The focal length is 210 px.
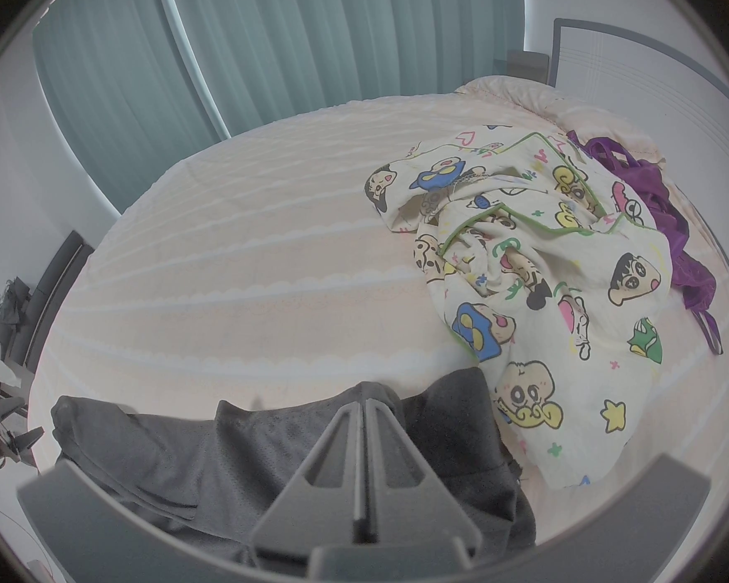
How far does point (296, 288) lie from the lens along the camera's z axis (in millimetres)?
198

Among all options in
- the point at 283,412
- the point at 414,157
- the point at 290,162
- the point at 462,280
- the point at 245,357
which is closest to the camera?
the point at 283,412

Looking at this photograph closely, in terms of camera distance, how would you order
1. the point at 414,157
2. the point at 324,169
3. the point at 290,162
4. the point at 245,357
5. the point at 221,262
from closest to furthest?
the point at 245,357 < the point at 414,157 < the point at 221,262 < the point at 324,169 < the point at 290,162

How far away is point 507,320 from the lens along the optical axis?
114 mm

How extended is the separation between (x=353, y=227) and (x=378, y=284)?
8.4 cm

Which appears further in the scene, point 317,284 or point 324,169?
point 324,169

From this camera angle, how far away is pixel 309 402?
13.8 centimetres

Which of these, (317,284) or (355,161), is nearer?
(317,284)

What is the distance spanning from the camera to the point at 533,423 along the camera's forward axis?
0.272ft

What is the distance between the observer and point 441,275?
170 mm

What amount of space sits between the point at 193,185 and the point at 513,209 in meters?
0.728

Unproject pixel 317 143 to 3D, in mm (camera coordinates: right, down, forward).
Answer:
(-106, -342, 434)

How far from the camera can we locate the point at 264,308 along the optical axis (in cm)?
19.1

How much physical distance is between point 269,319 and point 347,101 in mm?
1312

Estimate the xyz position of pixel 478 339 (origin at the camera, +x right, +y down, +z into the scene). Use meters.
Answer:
(0.064, 0.027, 0.111)

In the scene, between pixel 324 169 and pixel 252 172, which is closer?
pixel 324 169

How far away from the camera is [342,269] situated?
0.202 metres

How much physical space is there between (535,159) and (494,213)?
61 millimetres

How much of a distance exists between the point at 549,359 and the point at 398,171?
18.9cm

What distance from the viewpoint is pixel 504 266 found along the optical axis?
13.6 cm

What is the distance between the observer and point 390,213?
7.72 inches

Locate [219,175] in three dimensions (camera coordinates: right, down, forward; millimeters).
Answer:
(-380, -307, 457)

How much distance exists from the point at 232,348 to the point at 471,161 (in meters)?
0.260
